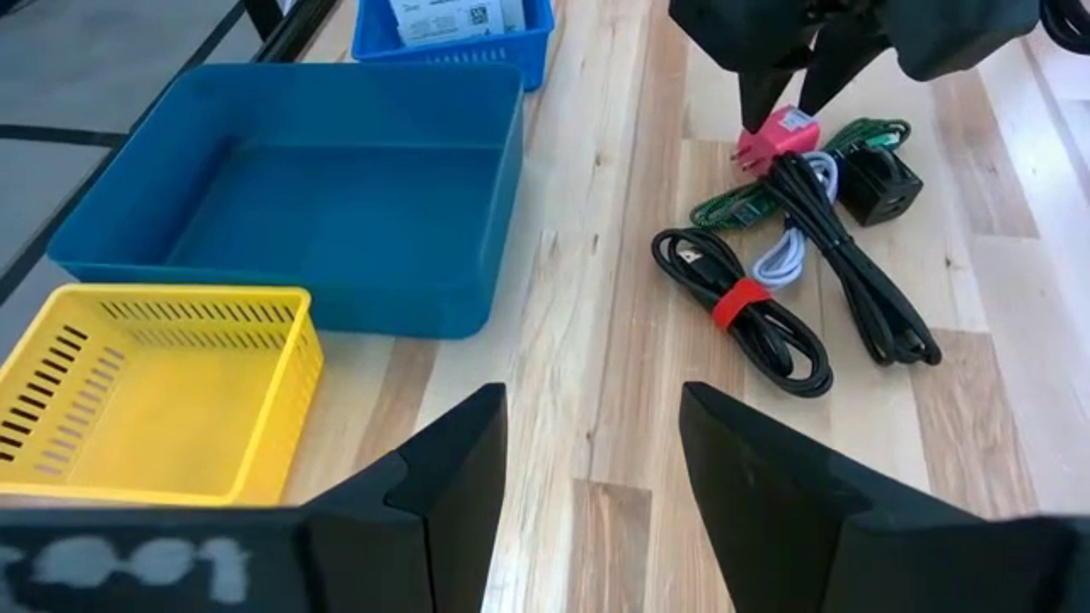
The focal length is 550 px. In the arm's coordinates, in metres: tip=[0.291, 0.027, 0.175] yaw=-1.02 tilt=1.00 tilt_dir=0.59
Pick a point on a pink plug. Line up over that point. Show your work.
Pink plug: pixel (789, 133)
Where the gripper would land: (597, 588)
Offset right in the picture ≈ 0.139 m
Offset up in the picture ≈ 0.259 m
Picture right, in the arm's axes = (cos(yaw), sin(yaw)) = (cos(-1.02), sin(-1.02)) = (0.523, -0.852)
Picture up, in the arm's axes = (-sin(yaw), cos(yaw)) = (0.852, 0.523)
Move = offset right × picture right + offset up × picture up = 0.139 × (0.523, -0.852) + 0.259 × (0.852, 0.523) = (0.293, 0.017) m
New position = tip + move = (0.291, 0.027) + (0.293, 0.017) = (0.584, 0.044) m
Distance to move = √(0.293² + 0.017²) = 0.293 m
Lined up to begin with (within 0.02 m)? 0.293 ≥ 0.02, so no
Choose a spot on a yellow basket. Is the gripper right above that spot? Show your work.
Yellow basket: pixel (160, 375)
Where the gripper would land: (597, 588)
Offset right in the picture ≈ -0.257 m
Offset up in the picture ≈ 0.118 m
Picture right, in the arm's axes = (cos(yaw), sin(yaw)) = (cos(-1.02), sin(-1.02)) = (0.523, -0.852)
Picture up, in the arm's axes = (-sin(yaw), cos(yaw)) = (0.852, 0.523)
Move = offset right × picture right + offset up × picture up = -0.257 × (0.523, -0.852) + 0.118 × (0.852, 0.523) = (-0.034, 0.281) m
New position = tip + move = (0.291, 0.027) + (-0.034, 0.281) = (0.257, 0.308) m
Distance to move = √((-0.034)² + 0.281²) = 0.283 m
Lined up (within 0.02 m)? 0.283 ≥ 0.02, so no
